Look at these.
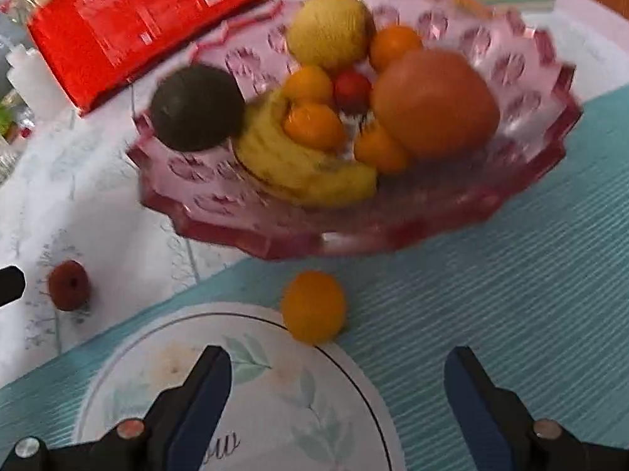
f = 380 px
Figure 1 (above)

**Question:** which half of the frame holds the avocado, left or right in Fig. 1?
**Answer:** Left

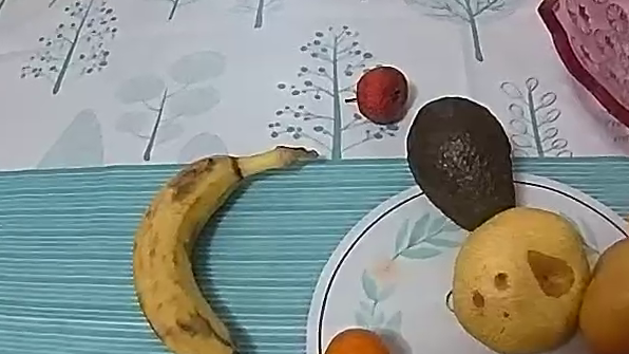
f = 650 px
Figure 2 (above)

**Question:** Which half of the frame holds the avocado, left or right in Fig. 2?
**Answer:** Right

